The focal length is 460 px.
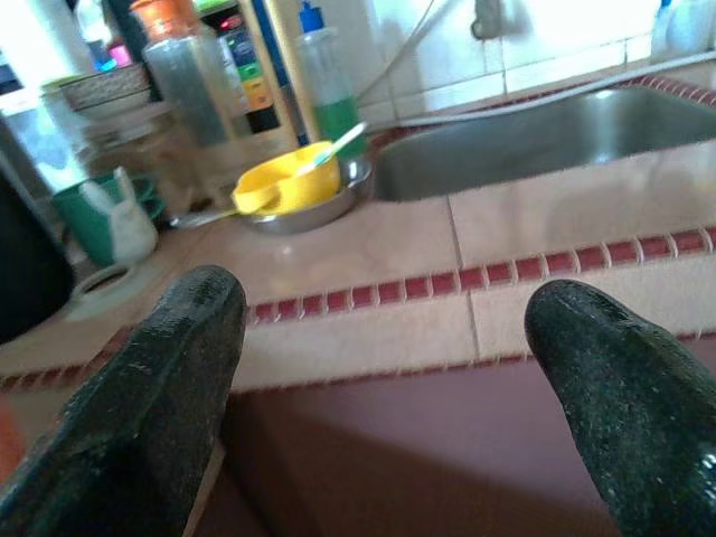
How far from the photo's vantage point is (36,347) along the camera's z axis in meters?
0.397

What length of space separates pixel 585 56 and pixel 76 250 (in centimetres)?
80.7

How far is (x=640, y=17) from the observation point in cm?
70.4

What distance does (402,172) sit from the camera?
733mm

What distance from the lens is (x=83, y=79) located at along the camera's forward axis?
19.88 inches

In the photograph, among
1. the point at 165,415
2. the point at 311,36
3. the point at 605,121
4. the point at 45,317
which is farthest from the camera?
the point at 605,121

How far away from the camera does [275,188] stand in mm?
434

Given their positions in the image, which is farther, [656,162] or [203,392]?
[656,162]

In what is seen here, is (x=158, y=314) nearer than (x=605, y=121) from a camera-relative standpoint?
Yes

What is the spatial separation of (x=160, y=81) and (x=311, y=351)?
40.1 cm

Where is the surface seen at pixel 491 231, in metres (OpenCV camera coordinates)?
(0.105, -0.029, 0.358)

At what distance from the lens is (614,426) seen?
0.236ft

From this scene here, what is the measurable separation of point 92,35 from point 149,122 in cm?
22.4

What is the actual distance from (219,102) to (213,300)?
54.9cm

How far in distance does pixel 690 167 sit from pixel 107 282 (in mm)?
563

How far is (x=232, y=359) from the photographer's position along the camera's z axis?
0.303 ft

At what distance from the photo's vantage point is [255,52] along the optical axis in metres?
0.603

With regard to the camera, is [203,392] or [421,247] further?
[421,247]

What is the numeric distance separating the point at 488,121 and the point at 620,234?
455 mm

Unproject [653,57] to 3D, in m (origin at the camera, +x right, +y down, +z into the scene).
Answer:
(0.426, -0.305, 0.645)

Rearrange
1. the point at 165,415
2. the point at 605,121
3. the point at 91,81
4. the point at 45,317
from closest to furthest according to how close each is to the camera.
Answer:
the point at 165,415 → the point at 45,317 → the point at 91,81 → the point at 605,121

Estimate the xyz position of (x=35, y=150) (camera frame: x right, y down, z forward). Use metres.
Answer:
(-0.424, -0.152, 0.579)

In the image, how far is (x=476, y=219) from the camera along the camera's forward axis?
38.3 cm
